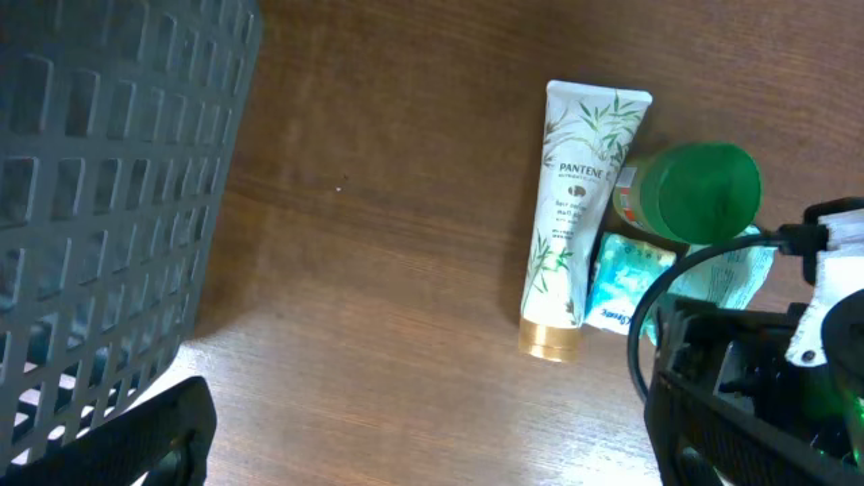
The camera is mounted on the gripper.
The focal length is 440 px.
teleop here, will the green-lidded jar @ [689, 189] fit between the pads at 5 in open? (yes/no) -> yes
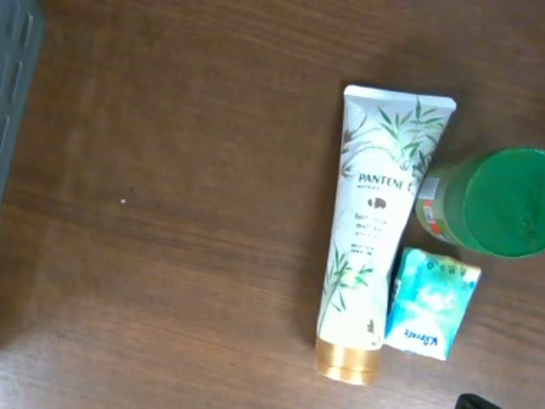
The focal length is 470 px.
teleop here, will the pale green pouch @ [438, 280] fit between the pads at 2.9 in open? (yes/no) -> yes
